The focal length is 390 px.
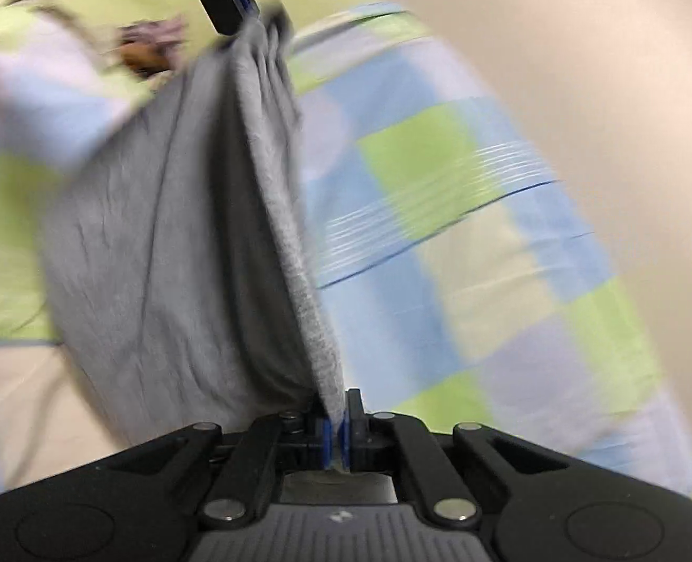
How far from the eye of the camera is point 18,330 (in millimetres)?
186

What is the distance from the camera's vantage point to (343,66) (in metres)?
0.63

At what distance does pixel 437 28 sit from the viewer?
81.8 cm

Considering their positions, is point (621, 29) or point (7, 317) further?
point (621, 29)

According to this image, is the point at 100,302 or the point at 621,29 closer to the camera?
the point at 100,302

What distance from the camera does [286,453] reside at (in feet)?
0.28

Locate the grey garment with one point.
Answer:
(175, 237)

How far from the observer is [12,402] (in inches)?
6.31

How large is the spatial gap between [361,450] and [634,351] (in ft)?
1.75

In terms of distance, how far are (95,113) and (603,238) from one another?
2.716 ft

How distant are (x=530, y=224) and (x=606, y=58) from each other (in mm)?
625

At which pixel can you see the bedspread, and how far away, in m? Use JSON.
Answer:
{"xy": [455, 257], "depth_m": 0.517}

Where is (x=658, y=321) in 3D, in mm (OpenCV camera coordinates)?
(592, 68, 571)

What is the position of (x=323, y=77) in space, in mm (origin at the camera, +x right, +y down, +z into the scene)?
(-39, -359, 631)

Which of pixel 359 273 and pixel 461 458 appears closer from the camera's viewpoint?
pixel 461 458

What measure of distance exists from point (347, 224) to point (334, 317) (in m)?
0.14

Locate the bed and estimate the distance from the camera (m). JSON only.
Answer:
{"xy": [455, 185], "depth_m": 0.533}

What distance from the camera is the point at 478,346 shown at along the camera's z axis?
48.9 centimetres

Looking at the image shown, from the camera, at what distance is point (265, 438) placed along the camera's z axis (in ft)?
0.27

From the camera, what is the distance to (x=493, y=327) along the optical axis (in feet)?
1.60
